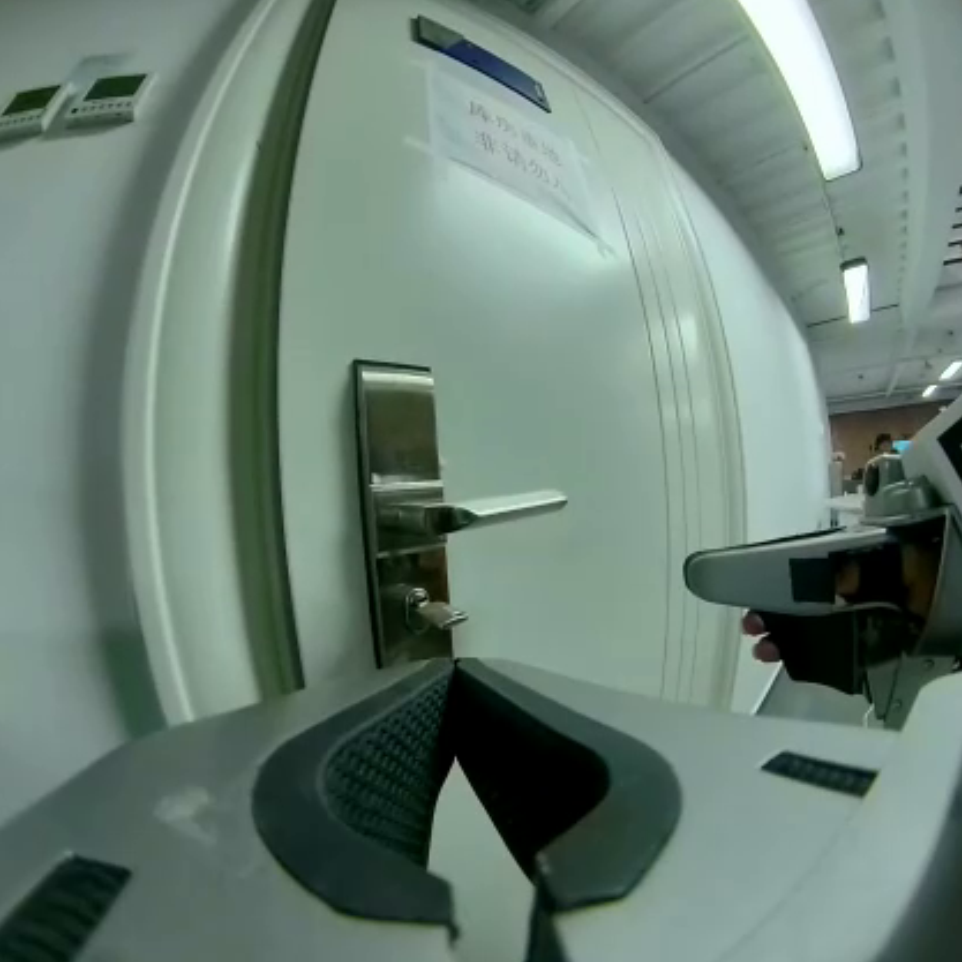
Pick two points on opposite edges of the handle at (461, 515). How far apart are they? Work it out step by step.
Physical span ≈ 14.8 cm
Edge pixels: (379, 522), (561, 508)
Apparent span = √((561 − 379)² + (522 − 508)²) = 183 px
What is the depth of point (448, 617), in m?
0.264
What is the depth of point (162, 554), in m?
0.200
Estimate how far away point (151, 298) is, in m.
0.193
